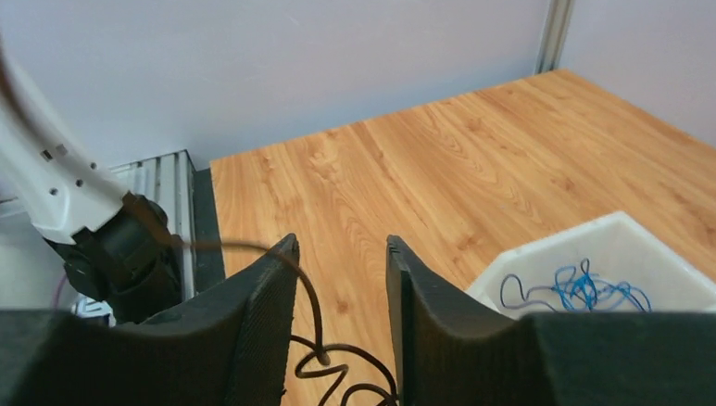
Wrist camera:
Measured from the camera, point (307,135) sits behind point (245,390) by 61.7 centimeters.
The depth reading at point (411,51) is 70.2 centimeters.
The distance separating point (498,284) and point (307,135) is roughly 42.7 centimeters.
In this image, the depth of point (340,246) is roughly 49.5 centimeters.
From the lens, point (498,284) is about 37.6 centimeters away.
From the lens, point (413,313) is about 7.7 centimeters away.
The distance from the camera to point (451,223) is 50.7 centimeters.
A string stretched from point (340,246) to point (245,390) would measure 42.6 centimeters.
